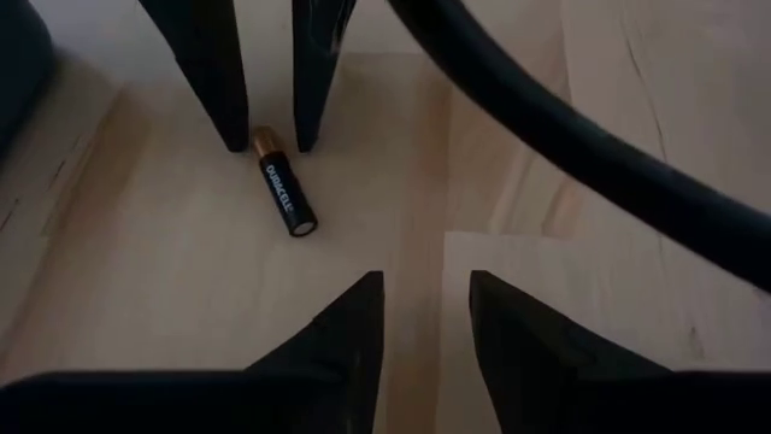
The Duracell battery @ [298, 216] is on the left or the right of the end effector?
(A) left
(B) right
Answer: (A)
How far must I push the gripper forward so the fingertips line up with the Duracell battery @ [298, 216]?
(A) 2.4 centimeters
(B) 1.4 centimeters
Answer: (A)
